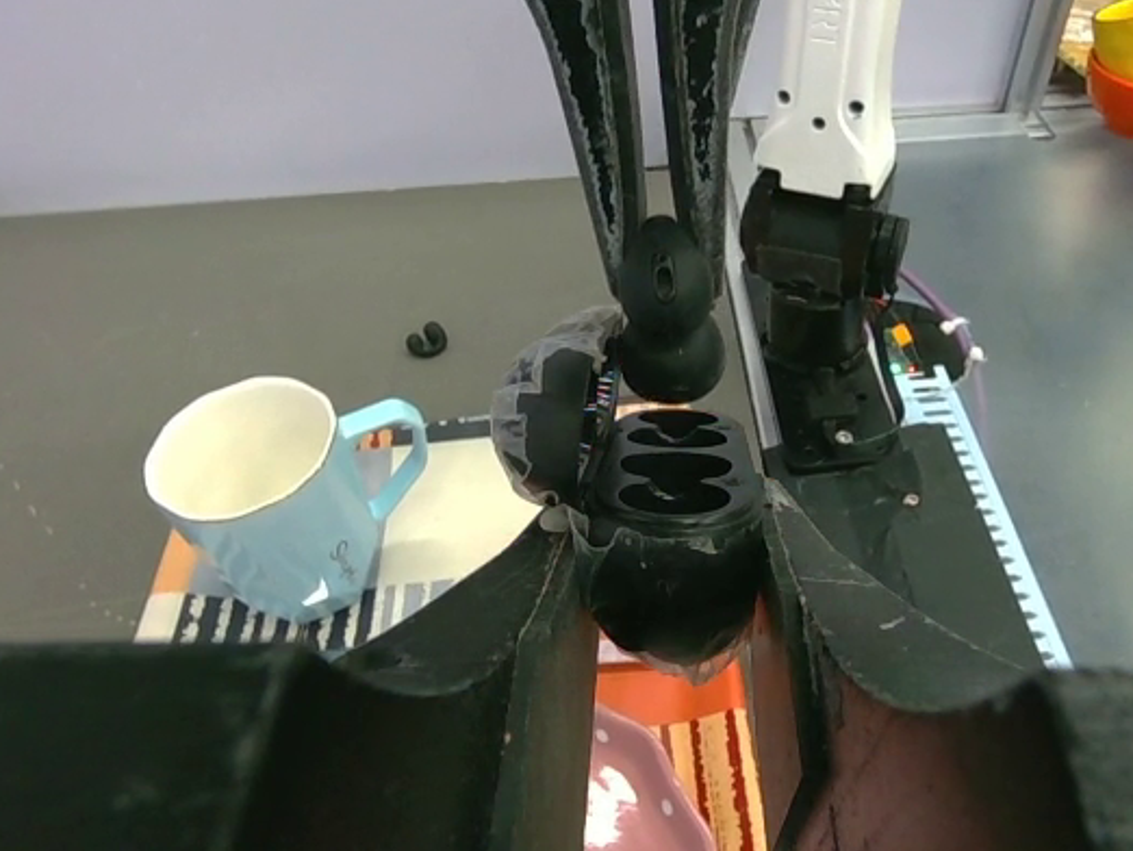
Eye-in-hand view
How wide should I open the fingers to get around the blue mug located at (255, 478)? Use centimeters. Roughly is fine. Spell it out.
eleven centimetres
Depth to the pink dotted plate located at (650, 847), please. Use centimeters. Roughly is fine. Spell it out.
thirty-five centimetres
